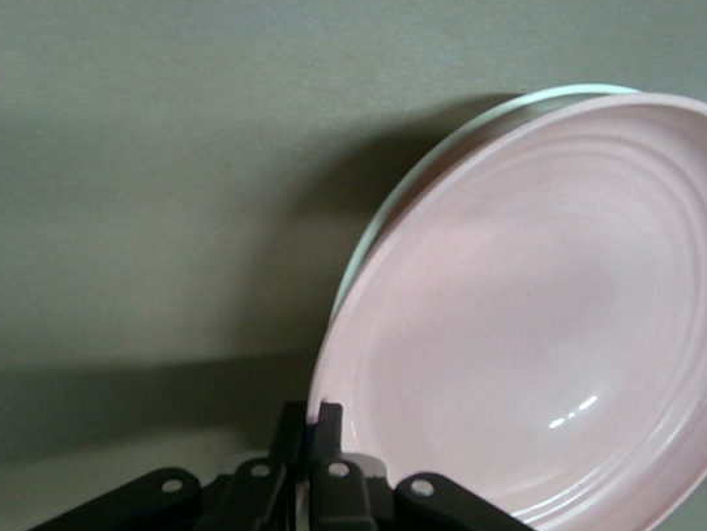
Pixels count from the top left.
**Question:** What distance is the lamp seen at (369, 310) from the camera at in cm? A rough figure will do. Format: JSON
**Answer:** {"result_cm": null}

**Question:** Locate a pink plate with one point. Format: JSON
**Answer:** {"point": [548, 333]}

